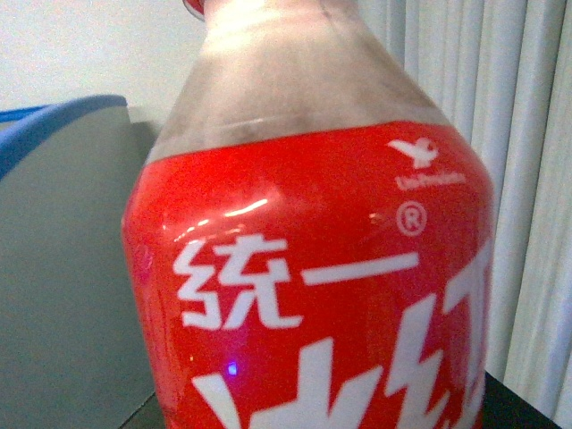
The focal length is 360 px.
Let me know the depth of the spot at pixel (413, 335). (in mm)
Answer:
Approximately 62 mm
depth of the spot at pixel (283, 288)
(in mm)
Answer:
Approximately 57 mm
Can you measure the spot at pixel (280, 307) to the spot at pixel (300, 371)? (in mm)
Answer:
Approximately 11 mm
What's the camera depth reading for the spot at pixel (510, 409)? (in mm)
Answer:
Approximately 65 mm
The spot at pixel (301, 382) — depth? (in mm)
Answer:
Approximately 58 mm
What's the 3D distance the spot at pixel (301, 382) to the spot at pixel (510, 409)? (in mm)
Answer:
Approximately 40 mm
